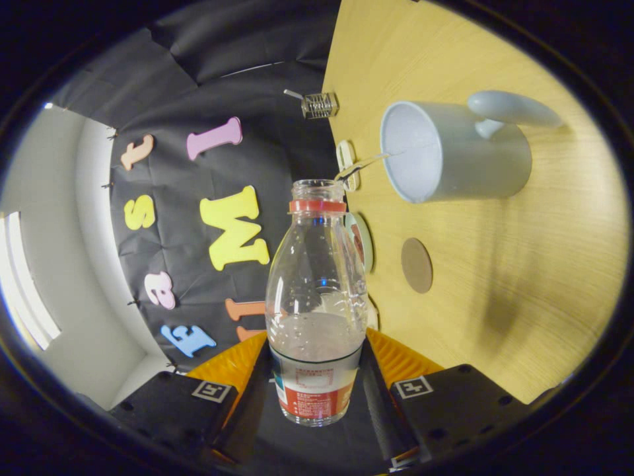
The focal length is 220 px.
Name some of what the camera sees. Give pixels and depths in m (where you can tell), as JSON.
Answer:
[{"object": "round brown coaster", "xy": [417, 265], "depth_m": 0.382}, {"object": "clear plastic juice bottle", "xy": [316, 298]}, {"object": "white cup", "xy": [452, 158], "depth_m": 0.114}, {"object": "wooden table", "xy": [518, 278]}]

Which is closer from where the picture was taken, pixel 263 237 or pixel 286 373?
pixel 286 373

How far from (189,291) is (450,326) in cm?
113.2

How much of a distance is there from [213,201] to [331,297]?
3.050 feet

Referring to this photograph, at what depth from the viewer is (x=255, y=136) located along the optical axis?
813 millimetres

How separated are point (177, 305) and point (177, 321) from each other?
0.491ft

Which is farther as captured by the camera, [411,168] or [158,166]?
[158,166]

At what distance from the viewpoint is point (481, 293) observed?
210 mm

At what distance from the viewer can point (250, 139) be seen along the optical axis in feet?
2.676

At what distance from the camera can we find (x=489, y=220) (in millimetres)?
186

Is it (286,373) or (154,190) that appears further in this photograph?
(154,190)

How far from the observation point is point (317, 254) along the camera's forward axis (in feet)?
0.324

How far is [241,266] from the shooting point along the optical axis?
0.911 m

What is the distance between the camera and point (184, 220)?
0.901 metres

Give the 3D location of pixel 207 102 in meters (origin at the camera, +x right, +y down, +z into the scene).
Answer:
(-0.549, -0.801, 0.779)

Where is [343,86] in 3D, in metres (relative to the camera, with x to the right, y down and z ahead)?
(0.081, -0.518, 0.486)

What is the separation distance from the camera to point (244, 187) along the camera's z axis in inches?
33.52

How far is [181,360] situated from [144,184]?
1.357 meters
